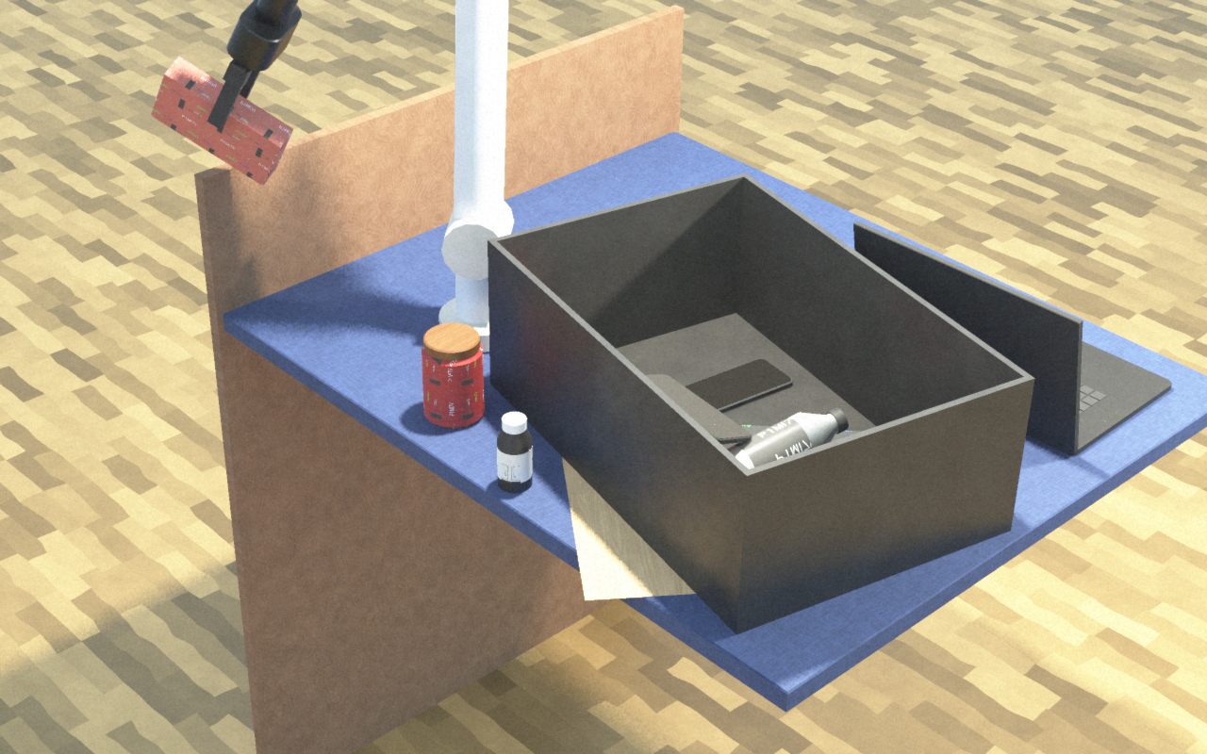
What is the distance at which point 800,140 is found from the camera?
18.003 ft

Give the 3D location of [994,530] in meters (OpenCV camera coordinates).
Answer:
(0.472, 0.185, 2.380)

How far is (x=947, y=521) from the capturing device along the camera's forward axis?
91.51 inches

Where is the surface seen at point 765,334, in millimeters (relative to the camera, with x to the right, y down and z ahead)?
(227, -60, 2765)

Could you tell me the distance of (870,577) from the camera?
2.301 m

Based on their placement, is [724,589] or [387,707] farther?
[387,707]

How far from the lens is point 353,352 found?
2.722 meters

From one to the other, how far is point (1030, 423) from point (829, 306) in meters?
0.301

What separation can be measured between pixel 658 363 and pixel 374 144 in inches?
21.49

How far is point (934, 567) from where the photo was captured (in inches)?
91.89

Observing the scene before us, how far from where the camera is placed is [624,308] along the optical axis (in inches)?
106.59

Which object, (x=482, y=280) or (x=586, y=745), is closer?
(x=482, y=280)

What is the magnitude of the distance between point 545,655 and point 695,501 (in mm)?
1471

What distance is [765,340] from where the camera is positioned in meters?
2.758

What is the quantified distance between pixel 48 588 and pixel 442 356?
159.4 cm

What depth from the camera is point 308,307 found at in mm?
2821

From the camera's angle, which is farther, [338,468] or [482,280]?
[338,468]
